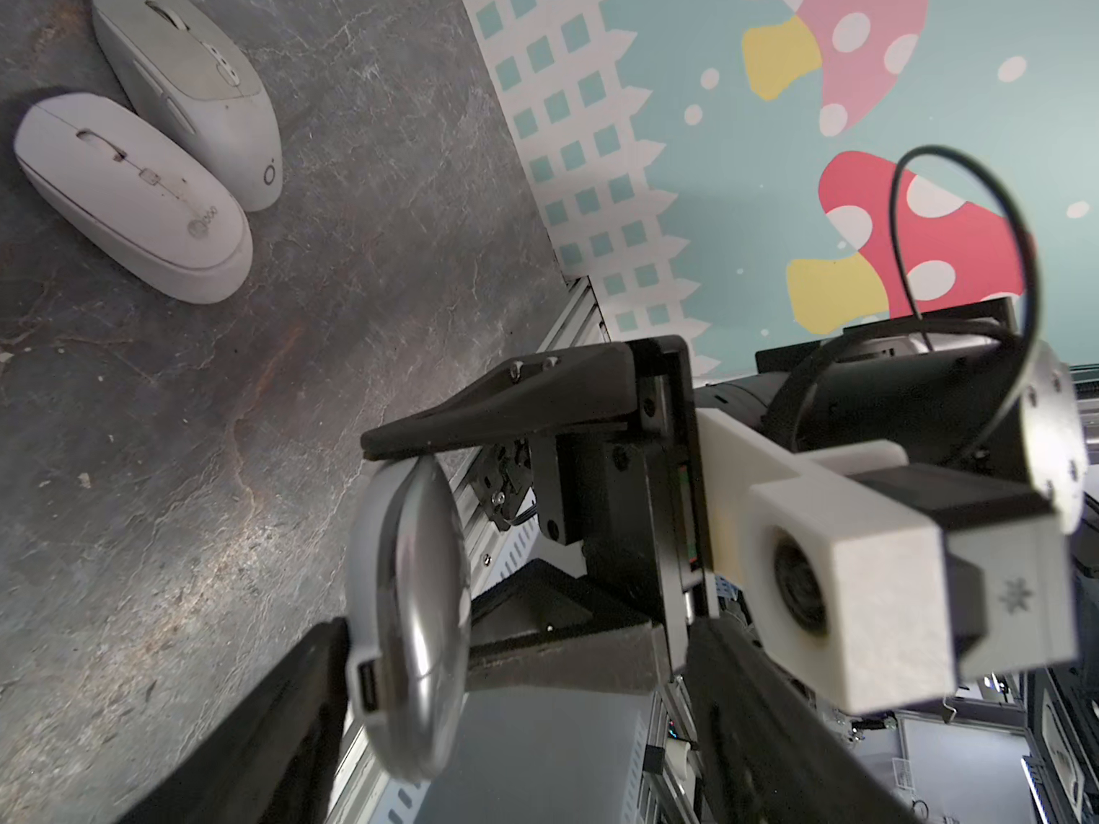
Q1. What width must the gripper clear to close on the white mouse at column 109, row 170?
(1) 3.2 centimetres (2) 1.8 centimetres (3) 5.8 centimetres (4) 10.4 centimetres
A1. (3)

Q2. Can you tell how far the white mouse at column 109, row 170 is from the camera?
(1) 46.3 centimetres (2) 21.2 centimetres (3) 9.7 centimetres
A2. (2)

